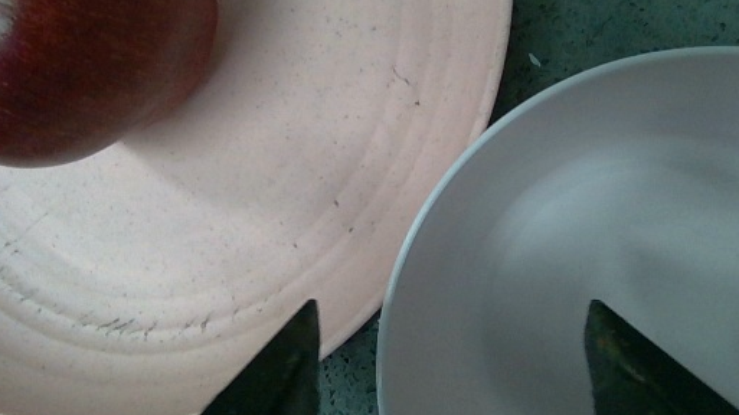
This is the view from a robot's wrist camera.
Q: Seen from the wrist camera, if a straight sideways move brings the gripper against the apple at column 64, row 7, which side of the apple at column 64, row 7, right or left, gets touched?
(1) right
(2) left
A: (1)
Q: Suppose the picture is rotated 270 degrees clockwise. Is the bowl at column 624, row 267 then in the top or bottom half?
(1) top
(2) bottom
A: (1)
